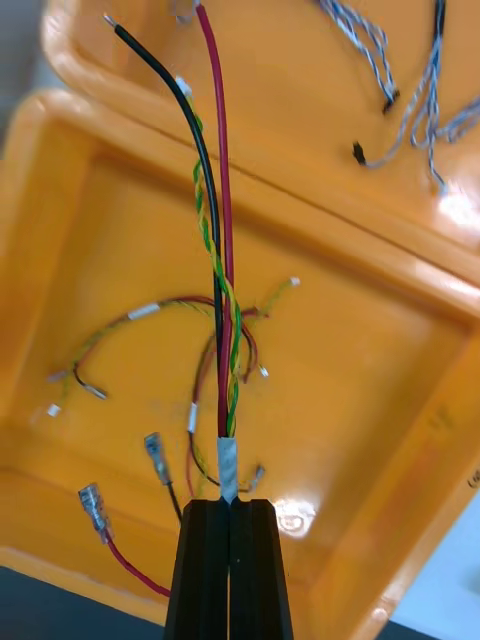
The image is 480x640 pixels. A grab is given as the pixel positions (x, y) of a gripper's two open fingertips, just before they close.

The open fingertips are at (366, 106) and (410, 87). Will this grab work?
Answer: Yes

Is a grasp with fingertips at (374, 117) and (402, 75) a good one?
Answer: No

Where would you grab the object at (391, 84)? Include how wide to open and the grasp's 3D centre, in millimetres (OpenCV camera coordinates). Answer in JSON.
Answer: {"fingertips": [[358, 102], [415, 88]], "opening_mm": 37, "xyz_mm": [100, -145, 253]}

